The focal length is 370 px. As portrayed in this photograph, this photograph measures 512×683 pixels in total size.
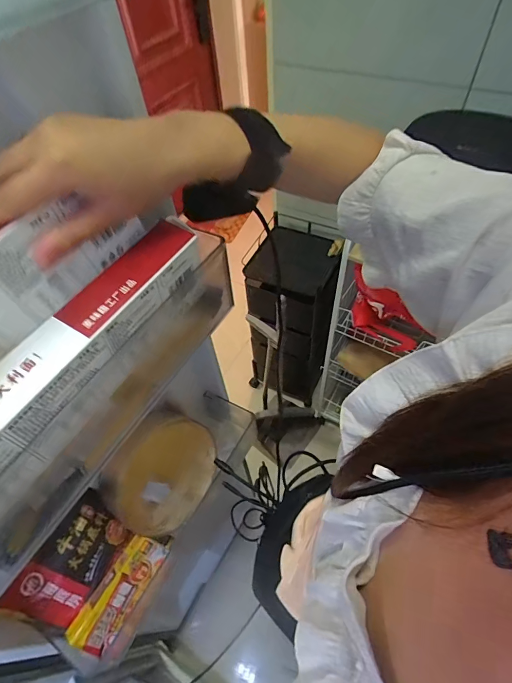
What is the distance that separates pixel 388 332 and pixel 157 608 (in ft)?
3.420

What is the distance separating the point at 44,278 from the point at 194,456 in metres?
0.417

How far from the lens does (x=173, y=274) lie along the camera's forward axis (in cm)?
29.0

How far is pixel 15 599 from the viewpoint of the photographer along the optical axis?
0.458 meters

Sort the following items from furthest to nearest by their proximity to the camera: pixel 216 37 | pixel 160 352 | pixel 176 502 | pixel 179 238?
1. pixel 216 37
2. pixel 176 502
3. pixel 160 352
4. pixel 179 238

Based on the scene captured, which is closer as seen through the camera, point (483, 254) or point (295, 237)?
point (483, 254)

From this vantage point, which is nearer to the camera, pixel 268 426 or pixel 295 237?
pixel 295 237

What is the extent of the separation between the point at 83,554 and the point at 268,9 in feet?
3.281

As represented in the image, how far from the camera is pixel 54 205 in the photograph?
9.54 inches

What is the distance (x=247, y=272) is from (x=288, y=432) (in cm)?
73.4

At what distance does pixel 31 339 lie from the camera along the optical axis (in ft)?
0.766

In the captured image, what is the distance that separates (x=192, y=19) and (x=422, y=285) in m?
1.636

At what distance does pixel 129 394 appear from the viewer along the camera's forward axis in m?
0.314

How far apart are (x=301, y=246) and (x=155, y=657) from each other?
129.5 centimetres

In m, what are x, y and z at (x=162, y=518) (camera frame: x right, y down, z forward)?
(-0.143, 0.271, 0.565)

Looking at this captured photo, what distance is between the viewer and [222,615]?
3.875 ft

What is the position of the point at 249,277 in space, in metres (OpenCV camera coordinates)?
(-0.019, -0.189, 1.092)

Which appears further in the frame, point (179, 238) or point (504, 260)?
point (179, 238)

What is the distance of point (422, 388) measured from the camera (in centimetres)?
26.1

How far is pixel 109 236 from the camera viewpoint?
28.2cm

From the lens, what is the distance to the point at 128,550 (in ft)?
1.743

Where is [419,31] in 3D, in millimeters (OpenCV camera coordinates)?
(221, -419, 501)

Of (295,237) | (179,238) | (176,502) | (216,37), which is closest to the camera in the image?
(179,238)
